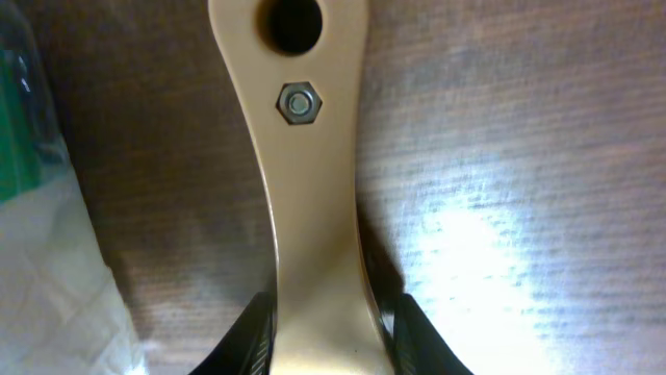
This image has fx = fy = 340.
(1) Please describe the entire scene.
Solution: A tan, handle-like object with a round hole and a hexagonal nut lies on a dark brown surface with pale streaks. Two black gripper fingertips are positioned on either side of its lower part. A partly visible white and green item lies at the left, and a bright reflection appears on the surface at the lower right.
(2) Tell me the distance from the viewpoint to the spot at pixel column 55, row 239.
Solution: The spot at pixel column 55, row 239 sits about 7.0 cm away.
(3) How far from the camera would you say the spot at pixel column 437, row 34 is?
Solution: About 7.0 cm from the camera.
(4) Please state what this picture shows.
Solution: The picture shows a close-up of a tan, handle-like object with a round hole and a hexagonal nut, lying on a dark brown surface between two black gripper fingertips.
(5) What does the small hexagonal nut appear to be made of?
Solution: Metal
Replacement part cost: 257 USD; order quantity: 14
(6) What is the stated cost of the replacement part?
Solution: The stated cost of the replacement part is 257 USD.
(7) The tan handle @ column 310, row 208 is how far from the camera?
Solution: Looks like 7.5 cm.
